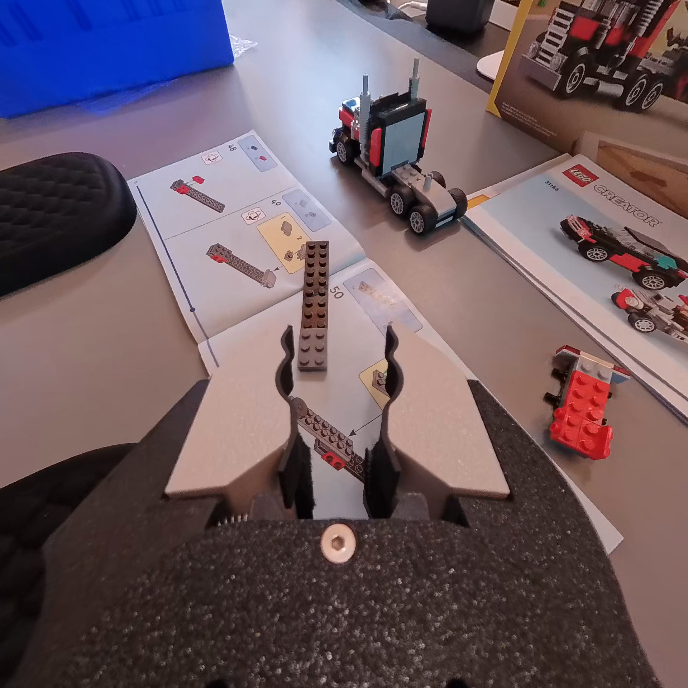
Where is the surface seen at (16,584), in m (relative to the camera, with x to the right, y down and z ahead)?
(-0.126, 0.092, 0.111)

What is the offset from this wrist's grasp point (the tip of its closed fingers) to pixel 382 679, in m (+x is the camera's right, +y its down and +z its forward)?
(0.007, 0.052, -0.107)

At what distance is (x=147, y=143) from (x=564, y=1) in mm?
361

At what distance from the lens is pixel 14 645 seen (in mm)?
102

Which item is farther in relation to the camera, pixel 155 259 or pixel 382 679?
pixel 155 259

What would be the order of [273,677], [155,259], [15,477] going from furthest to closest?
[155,259] > [15,477] > [273,677]

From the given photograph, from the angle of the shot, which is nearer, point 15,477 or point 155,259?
point 15,477

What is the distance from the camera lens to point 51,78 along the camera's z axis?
0.983 ft

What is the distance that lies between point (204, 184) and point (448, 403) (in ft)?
0.899

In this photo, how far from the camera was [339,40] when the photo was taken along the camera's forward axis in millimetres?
379

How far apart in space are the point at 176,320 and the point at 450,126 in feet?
0.988

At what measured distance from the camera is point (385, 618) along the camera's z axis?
4.2cm

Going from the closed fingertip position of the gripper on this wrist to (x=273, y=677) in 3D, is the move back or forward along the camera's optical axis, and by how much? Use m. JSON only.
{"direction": "back", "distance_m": 0.108}

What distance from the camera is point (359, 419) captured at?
6.02 inches

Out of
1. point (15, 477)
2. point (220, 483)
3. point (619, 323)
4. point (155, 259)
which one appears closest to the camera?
point (220, 483)

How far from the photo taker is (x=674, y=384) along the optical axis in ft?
0.498

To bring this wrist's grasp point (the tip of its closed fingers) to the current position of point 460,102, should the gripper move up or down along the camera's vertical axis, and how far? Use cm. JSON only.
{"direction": "up", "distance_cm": 24.0}

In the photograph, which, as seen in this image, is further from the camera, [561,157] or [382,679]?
[561,157]

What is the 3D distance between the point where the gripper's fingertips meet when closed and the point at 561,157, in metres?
0.262

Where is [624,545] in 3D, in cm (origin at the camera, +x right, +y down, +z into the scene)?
(12.0, 8.7, 12.4)

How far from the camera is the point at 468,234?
212 mm

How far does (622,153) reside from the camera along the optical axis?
0.217 metres

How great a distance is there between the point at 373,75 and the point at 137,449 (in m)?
0.433

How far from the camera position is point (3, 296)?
0.202 meters

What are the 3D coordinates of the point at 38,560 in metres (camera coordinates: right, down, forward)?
(-0.120, 0.085, 0.114)

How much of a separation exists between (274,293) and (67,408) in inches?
5.27

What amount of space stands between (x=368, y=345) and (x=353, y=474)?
0.233ft
